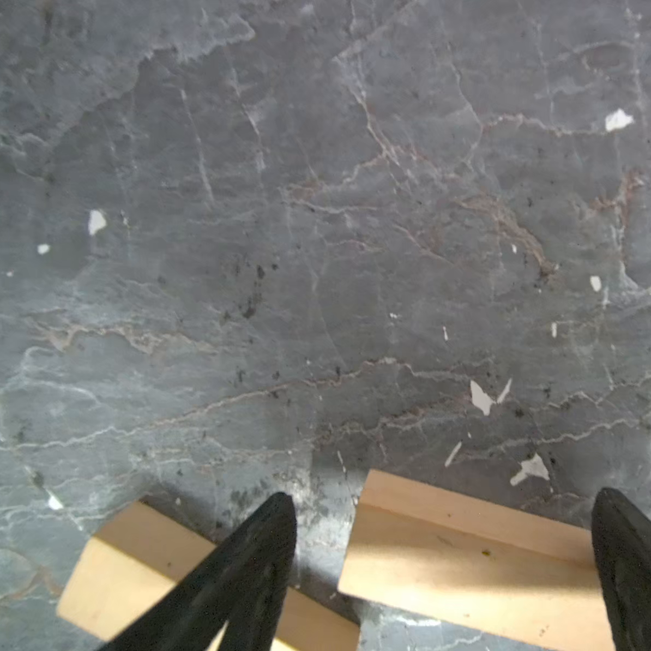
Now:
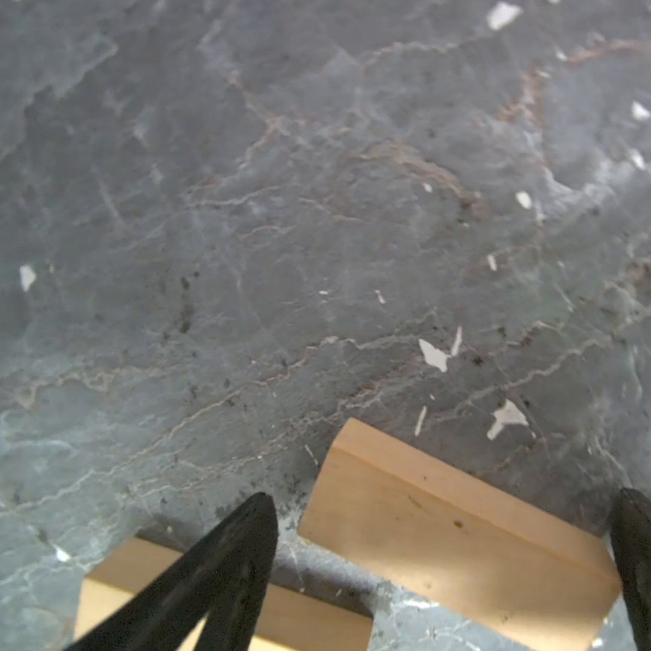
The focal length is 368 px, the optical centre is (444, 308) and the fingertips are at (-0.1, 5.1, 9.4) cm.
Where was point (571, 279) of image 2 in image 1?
[618, 363]
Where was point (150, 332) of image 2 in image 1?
[211, 308]
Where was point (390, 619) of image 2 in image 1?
[376, 630]
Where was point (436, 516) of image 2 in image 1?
[464, 549]
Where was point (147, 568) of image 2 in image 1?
[150, 535]
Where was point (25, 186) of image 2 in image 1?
[120, 134]
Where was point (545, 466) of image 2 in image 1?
[554, 519]
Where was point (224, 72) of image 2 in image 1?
[353, 90]
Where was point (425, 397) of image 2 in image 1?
[462, 433]
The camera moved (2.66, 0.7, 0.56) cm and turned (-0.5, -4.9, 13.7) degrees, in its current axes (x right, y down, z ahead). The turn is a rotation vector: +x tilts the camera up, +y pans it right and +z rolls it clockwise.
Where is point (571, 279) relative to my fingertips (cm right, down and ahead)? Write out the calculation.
In image 1: (618, 363)
Lens distortion: small
Without the rotation = (618, 363) rotated by (0.5, 4.9, -13.7) degrees = (666, 314)
Shift in x = 666 − 571 = 95 px
Pixels from centre = 666 − 444 = 222 px
Depth = (focal length × move right − pixels from centre × move ahead) ÷ shift = (368 × 2.66 − 222 × 0.56) ÷ 95 = (978.88 − 124.32) ÷ 95 = 854.56 ÷ 95 = 9.0 cm
Right of the camera = (x − centre x) × depth ÷ focal length = (571 − 444) × 9.0 ÷ 368 = 3.1 cm
Down from the camera = (y − centre y) × depth ÷ focal length = (279 − 308) × 9.0 ÷ 368 = -0.7 cm
Offset = (right, down, depth) − fingertips = (3.1, -0.7, 9.0) − (-0.1, 5.1, 9.4) = (3.2, -5.8, -0.4) cm
Between the fingers? no
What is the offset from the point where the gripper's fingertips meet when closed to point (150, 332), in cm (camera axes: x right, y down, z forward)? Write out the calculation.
In image 1: (211, 308)
Lens distortion: small
Without the rotation = (211, 308) rotated by (0.5, 4.9, -13.7) degrees = (259, 354)
Shift in x = 259 − 150 = 109 px
Pixels from centre = 259 − 444 = -185 px
Depth = (focal length × move right − pixels from centre × move ahead) ÷ shift = (368 × 2.66 − (-185) × 0.56) ÷ 109 = (978.88 − (-103.6)) ÷ 109 = 1082.48 ÷ 109 = 9.9 cm
Right of the camera = (x − centre x) × depth ÷ focal length = (150 − 444) × 9.9 ÷ 368 = -7.9 cm
Down from the camera = (y − centre y) × depth ÷ focal length = (332 − 308) × 9.9 ÷ 368 = 0.6 cm
Offset = (right, down, depth) − fingertips = (-7.9, 0.6, 9.9) − (-0.1, 5.1, 9.4) = (-7.8, -4.5, 0.5) cm
Between the fingers? no
